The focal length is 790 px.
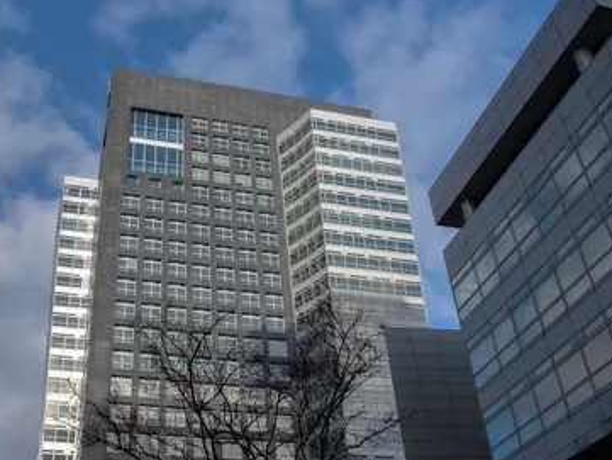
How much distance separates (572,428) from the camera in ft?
106

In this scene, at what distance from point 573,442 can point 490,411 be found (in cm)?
700

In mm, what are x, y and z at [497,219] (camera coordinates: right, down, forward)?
(9719, -517, 40998)

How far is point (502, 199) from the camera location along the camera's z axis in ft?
134

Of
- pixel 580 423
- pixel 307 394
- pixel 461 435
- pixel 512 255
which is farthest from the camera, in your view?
pixel 461 435

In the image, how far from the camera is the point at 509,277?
3888 cm

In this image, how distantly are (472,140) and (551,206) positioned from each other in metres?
9.93

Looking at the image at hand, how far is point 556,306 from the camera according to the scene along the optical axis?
114 ft

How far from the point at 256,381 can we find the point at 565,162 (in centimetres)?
1928

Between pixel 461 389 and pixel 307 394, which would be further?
pixel 461 389

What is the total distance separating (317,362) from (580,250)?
14732 mm

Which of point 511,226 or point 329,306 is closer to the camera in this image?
point 329,306

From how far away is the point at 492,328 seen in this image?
39.8 m

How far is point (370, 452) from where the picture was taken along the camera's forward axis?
230 ft

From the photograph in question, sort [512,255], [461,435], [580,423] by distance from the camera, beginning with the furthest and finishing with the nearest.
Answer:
[461,435], [512,255], [580,423]

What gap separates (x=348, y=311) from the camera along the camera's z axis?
74694 millimetres

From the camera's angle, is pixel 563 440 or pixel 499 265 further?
pixel 499 265

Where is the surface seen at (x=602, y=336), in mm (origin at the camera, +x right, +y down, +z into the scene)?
(11539, 4172, 31714)

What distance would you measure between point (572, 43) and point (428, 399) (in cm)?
2477

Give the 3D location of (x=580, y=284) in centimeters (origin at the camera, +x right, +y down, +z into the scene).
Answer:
(1131, 224, 3351)

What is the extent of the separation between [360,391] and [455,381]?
2282cm

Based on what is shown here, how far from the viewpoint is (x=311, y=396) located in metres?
25.4

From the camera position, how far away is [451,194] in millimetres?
46508
